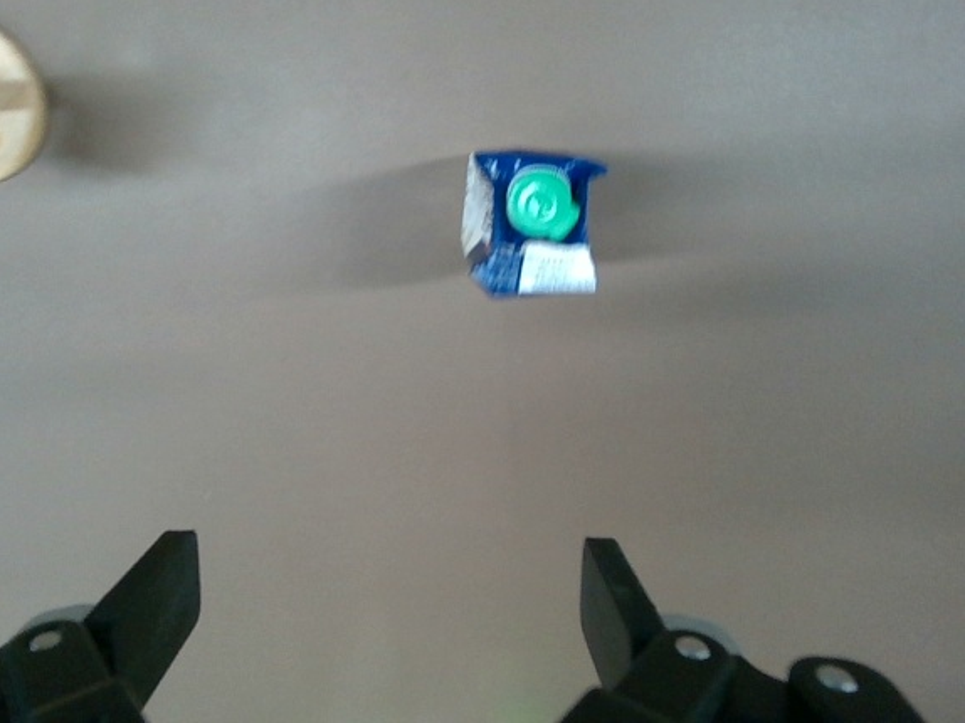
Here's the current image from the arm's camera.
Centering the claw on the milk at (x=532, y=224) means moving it 5.9 centimetres to the right and 9.8 centimetres up.
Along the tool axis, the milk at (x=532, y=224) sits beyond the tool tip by 16.7 centimetres.
